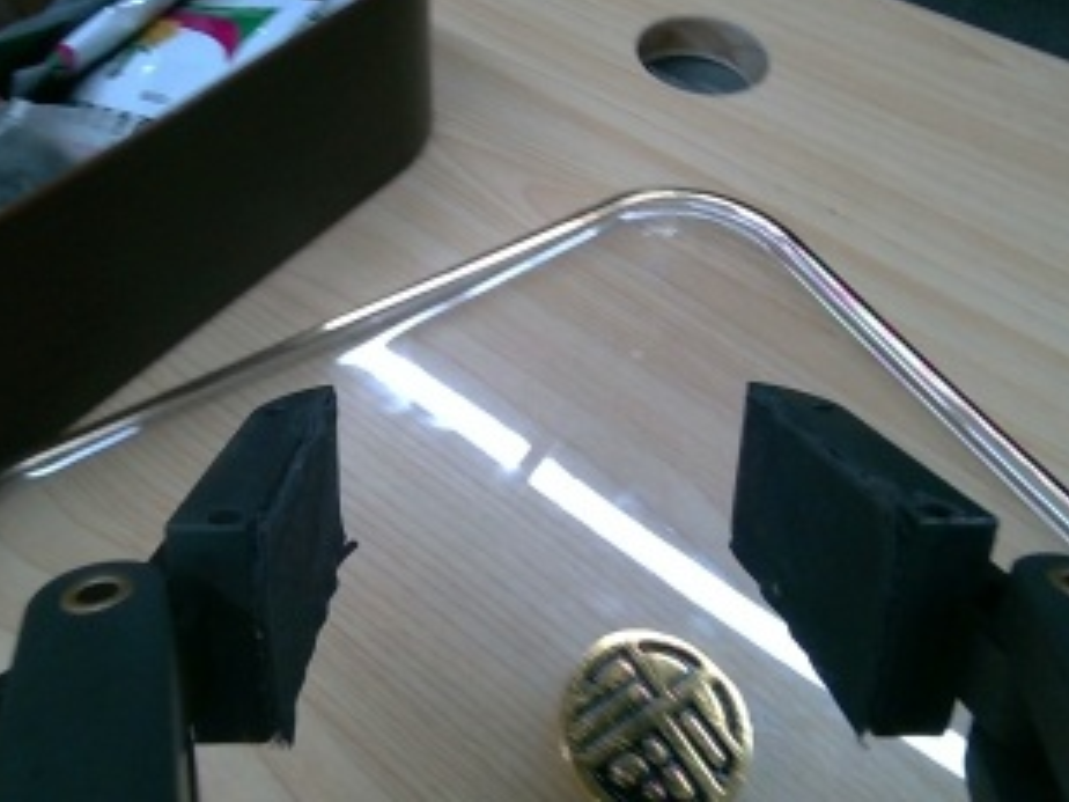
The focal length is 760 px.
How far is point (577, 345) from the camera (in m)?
0.211
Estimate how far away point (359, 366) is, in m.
0.205
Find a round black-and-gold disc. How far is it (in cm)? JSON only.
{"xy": [657, 723], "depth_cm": 15.7}
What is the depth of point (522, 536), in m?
0.180
